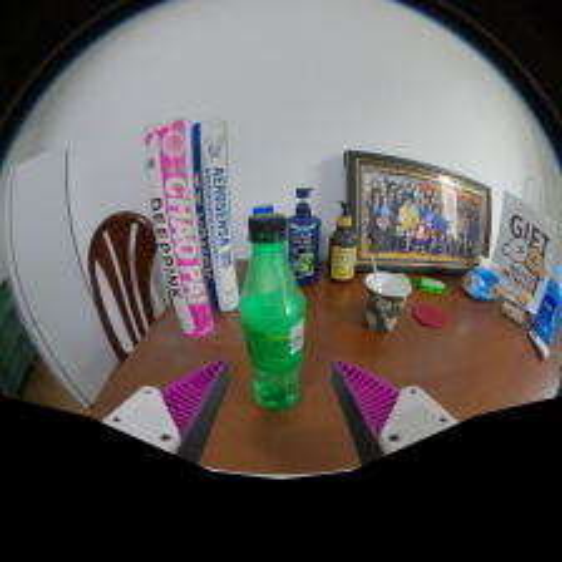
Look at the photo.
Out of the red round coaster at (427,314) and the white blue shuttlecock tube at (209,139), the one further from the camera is the red round coaster.
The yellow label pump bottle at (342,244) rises 0.164 m from the table.
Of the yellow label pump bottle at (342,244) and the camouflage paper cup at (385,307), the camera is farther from the yellow label pump bottle.
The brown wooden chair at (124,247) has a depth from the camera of 0.582 m.
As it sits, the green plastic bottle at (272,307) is 0.245 m tall.
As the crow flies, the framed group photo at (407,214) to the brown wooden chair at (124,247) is 0.902 m.
